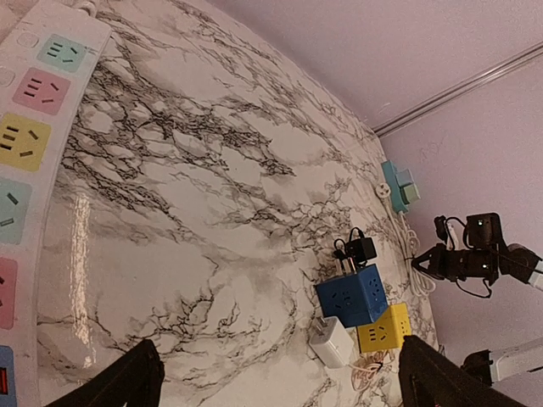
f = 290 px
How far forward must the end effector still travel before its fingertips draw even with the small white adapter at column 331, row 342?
Around 12.2 centimeters.
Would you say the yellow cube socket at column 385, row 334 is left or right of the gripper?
Right.
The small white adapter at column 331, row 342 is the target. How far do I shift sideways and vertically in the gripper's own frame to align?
Right: 5.3 centimeters, down: 14.6 centimeters.
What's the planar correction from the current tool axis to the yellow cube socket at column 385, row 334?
Right: 13.9 centimeters, down: 19.7 centimeters.
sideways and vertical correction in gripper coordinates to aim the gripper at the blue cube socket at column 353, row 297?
Right: 8.1 centimeters, down: 12.2 centimeters.
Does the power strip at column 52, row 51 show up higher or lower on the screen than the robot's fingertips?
Higher.
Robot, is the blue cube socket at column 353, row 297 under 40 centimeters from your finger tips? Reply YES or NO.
YES.
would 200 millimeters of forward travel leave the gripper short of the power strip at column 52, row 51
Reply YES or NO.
NO.
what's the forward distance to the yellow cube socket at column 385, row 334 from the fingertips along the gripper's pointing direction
Around 16.9 centimeters.
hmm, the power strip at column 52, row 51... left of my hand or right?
Left.
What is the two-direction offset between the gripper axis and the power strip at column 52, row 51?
Left: 16.4 centimeters, up: 13.2 centimeters.
